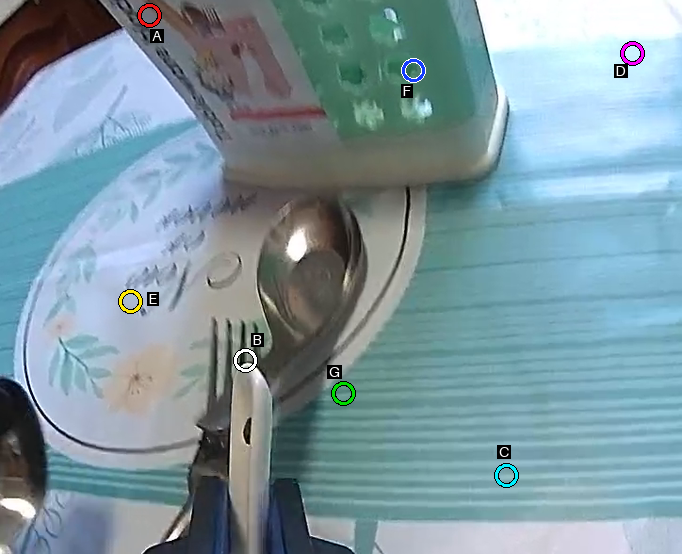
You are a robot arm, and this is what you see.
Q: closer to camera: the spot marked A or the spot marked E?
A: spot marked A
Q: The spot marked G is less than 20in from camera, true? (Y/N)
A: Y.
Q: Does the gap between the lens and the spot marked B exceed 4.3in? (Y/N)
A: Y.
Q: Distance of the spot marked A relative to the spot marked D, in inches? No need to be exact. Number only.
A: 9
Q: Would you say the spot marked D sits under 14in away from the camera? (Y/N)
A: Y.
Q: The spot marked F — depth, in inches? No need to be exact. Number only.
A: 8
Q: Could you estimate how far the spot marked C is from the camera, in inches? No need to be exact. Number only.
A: 6
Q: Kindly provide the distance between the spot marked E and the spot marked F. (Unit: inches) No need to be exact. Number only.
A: 6
